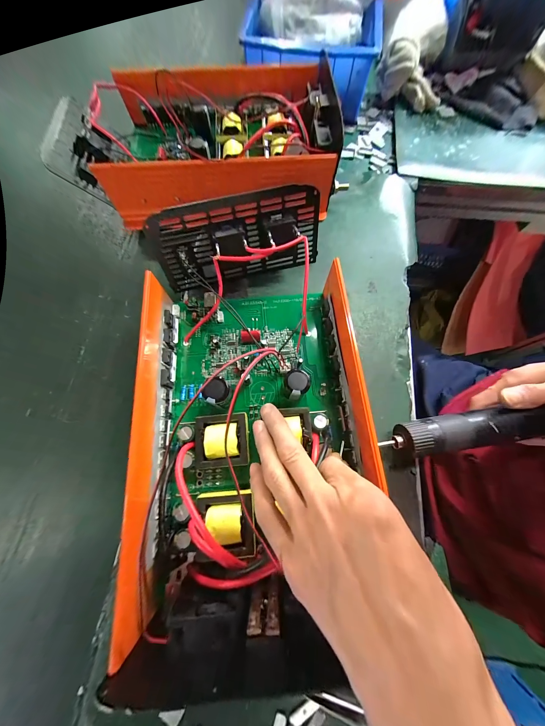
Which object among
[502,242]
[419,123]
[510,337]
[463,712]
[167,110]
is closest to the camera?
[463,712]

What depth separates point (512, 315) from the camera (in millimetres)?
847

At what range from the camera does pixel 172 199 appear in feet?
0.975

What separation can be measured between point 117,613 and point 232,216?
33.0 centimetres

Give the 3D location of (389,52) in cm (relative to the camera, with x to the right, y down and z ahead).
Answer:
(17.6, -46.7, 34.9)

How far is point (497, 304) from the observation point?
0.835 m

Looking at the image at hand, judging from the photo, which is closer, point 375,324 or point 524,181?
point 375,324

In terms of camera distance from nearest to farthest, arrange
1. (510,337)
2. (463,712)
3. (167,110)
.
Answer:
(463,712) → (167,110) → (510,337)

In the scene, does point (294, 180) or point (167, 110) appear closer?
point (294, 180)

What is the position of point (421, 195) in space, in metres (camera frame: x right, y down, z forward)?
(0.232, -0.261, 0.363)

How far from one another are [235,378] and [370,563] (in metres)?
0.182

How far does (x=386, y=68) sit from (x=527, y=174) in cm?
28.3

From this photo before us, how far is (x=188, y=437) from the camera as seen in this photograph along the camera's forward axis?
209mm

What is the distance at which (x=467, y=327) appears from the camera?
2.995ft

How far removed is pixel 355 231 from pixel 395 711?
398mm

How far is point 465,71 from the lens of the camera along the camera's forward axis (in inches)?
14.41

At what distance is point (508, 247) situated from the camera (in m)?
0.695

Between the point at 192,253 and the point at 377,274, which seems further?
the point at 377,274

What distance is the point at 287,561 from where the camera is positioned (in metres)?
0.134

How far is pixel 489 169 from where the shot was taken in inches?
14.66

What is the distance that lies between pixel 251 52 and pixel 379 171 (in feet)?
0.759

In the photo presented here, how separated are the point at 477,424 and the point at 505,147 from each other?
451mm

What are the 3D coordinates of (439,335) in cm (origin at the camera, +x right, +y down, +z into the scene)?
(72.3, -12.0, 100.5)
